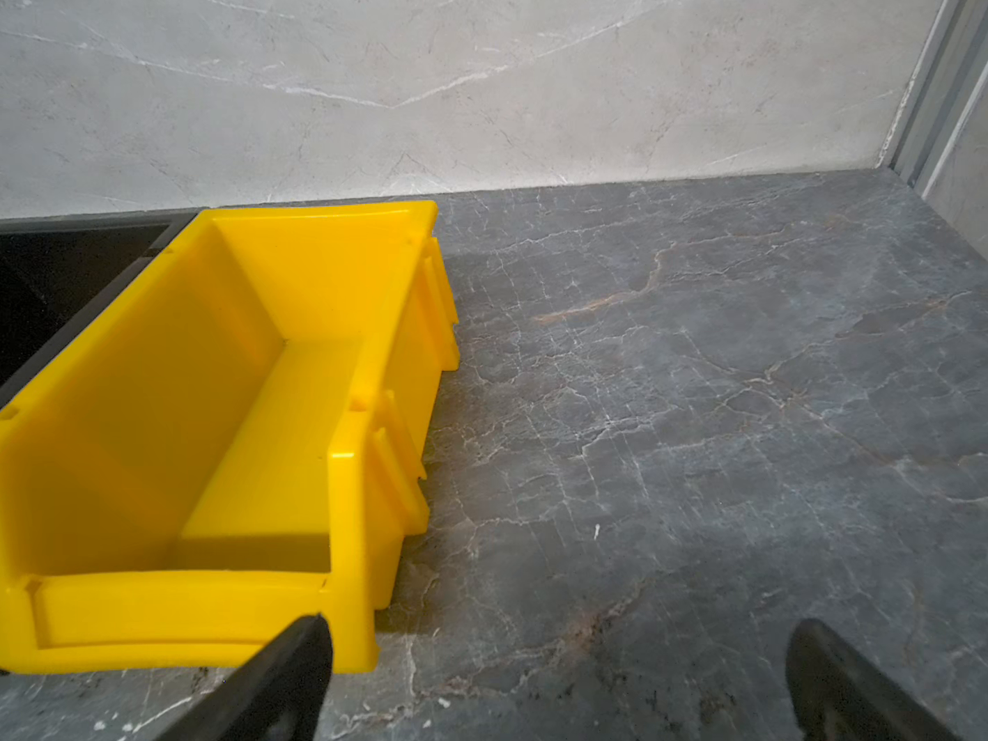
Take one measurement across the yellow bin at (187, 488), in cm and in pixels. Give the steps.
True size ~ 18.6 cm
Edge pixels: (206, 211), (208, 664)
Size in the image = sqrt((208 - 206)**2 + (664 - 211)**2) = 453 px
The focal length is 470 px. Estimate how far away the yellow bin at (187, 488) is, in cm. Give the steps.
Distance from the camera = focal length * true size / size in the image = 470 * 18.6 / 453 = 19.3 cm
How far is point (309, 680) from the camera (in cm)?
7.6
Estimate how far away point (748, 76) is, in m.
0.383
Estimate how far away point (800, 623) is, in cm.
8.7
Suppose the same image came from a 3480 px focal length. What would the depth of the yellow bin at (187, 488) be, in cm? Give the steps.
Distance from the camera = focal length * true size / size in the image = 3480 * 18.6 / 453 = 142.9 cm
